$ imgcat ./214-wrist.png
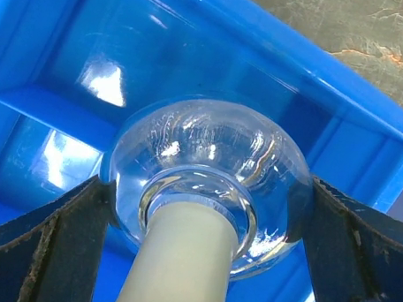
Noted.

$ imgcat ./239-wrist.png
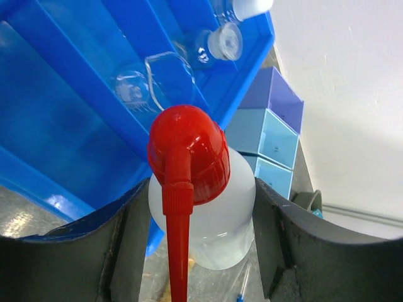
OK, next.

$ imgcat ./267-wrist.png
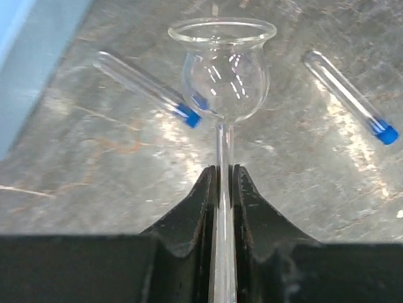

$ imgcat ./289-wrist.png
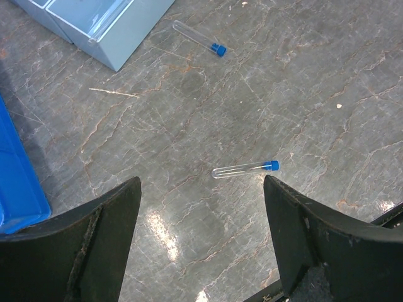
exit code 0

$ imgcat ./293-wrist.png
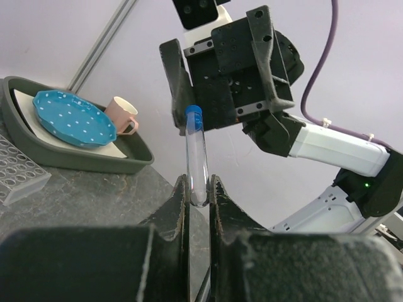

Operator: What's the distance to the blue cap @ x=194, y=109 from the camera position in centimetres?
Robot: 18.3 cm
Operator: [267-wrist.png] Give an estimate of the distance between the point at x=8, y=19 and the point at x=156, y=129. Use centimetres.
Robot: 12.5 cm
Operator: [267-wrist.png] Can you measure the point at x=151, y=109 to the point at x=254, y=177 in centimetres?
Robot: 9.2 cm
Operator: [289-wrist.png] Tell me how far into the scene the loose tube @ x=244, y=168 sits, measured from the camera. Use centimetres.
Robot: 31.6 cm
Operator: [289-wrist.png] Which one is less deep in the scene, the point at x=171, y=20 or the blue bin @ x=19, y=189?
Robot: The blue bin @ x=19, y=189
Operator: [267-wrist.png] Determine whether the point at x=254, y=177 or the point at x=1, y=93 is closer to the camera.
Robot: The point at x=1, y=93
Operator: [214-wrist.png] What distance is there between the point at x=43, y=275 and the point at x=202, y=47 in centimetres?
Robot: 16.7 cm
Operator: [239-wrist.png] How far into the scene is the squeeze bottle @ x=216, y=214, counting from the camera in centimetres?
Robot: 12.2 cm
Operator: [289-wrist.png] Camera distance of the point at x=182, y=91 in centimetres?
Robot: 33.6 cm
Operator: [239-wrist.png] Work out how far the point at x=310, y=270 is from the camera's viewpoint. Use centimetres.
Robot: 6.2 cm
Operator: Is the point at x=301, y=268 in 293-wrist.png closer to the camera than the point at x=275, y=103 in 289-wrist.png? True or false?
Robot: True
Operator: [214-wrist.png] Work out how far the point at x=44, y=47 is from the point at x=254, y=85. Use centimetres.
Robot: 12.9 cm
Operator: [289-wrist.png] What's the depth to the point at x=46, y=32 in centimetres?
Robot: 34.6 cm
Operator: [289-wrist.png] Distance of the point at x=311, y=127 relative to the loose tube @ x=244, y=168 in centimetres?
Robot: 10.9 cm
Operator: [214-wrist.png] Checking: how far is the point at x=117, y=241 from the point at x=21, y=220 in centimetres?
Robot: 15.6 cm
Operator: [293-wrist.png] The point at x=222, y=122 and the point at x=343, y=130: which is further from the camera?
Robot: The point at x=343, y=130
